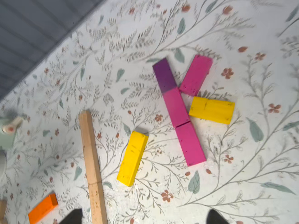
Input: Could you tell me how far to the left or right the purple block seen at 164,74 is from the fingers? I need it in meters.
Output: right by 0.031 m
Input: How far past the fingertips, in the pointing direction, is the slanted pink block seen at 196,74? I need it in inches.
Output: 7.8 in
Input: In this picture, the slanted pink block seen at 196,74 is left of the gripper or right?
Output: right
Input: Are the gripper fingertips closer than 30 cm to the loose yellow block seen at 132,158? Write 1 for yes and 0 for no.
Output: 1
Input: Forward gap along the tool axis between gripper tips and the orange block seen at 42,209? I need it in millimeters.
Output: 180 mm
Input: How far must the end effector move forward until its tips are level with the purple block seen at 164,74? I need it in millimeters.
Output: 224 mm
